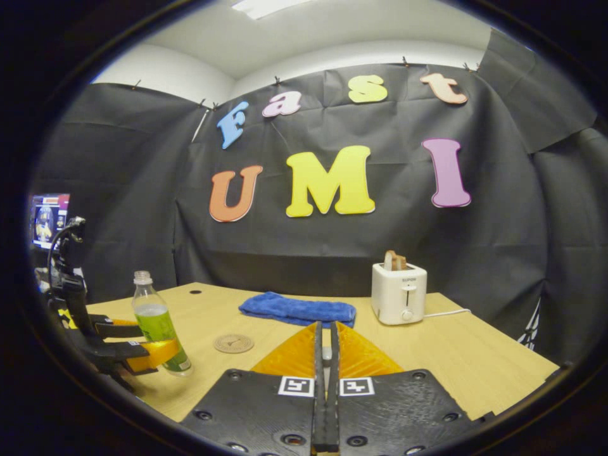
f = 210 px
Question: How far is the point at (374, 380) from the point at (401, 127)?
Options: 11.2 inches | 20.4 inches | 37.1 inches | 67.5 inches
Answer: 37.1 inches

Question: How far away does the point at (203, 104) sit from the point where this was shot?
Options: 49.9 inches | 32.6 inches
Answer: 49.9 inches

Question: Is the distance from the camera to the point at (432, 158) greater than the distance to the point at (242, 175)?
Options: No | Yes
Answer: No

